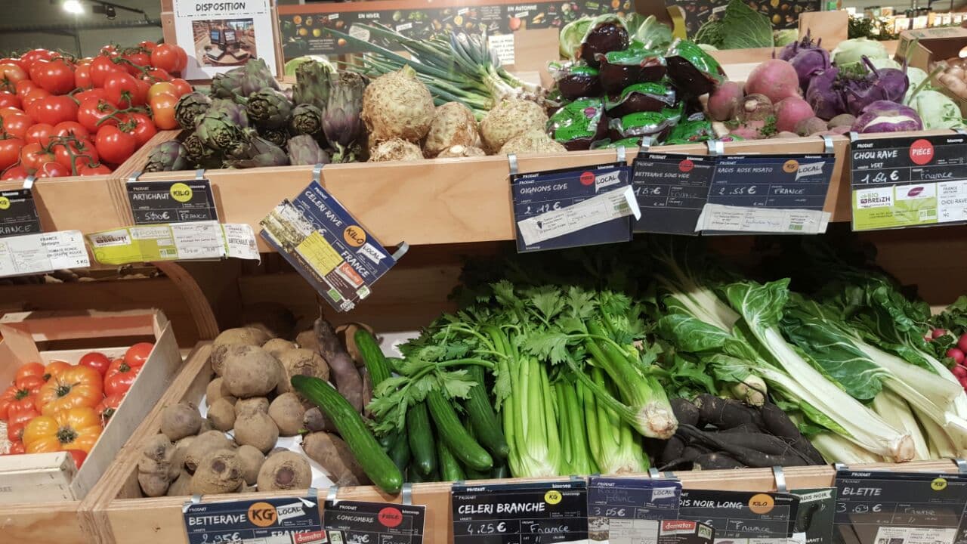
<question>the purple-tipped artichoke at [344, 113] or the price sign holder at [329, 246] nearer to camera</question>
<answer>the price sign holder</answer>
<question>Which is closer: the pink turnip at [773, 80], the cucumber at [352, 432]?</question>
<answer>the cucumber</answer>
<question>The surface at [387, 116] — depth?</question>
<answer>around 108.8 centimetres</answer>
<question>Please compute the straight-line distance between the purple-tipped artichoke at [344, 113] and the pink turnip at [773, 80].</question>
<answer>around 71.9 centimetres</answer>
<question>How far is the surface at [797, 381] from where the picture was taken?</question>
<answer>around 103.9 centimetres</answer>
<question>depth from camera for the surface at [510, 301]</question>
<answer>around 116.8 centimetres</answer>
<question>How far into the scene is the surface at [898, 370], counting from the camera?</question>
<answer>around 106.6 centimetres</answer>
